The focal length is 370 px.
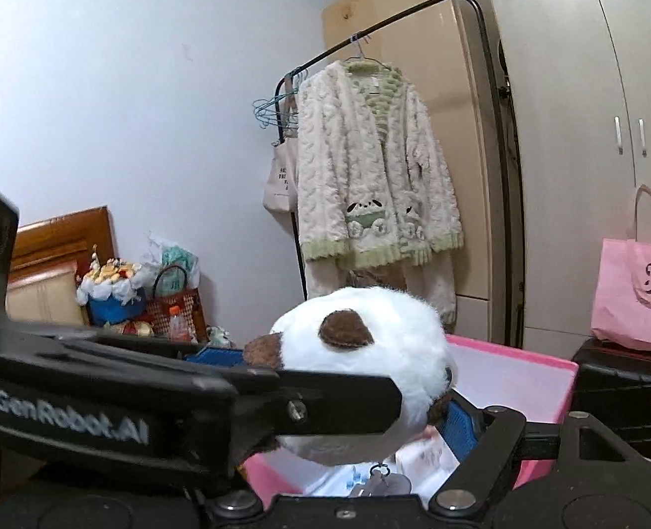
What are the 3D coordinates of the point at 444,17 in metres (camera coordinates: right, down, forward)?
(0.415, -0.931, 1.108)

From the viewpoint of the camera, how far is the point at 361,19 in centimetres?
144.5

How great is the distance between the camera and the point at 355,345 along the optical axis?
0.12m

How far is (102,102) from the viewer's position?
1.16m

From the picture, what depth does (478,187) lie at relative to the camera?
118.9 cm

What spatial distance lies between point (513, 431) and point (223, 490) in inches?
2.67

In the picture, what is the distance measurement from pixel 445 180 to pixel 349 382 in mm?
1166

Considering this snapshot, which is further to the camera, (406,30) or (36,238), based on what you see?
(406,30)

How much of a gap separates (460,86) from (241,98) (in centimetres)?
89.7

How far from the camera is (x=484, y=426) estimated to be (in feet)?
0.30

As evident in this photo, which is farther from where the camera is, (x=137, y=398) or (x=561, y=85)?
(x=561, y=85)

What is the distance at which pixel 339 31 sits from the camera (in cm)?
158.1

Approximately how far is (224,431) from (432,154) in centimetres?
120.3

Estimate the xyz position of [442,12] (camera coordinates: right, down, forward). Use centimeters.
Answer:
(41.2, -95.6, 110.7)

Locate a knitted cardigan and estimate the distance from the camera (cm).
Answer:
(376,172), 105.9 cm

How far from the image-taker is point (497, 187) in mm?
1205

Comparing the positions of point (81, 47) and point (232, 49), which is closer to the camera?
point (81, 47)

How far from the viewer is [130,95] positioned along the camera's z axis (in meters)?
1.22
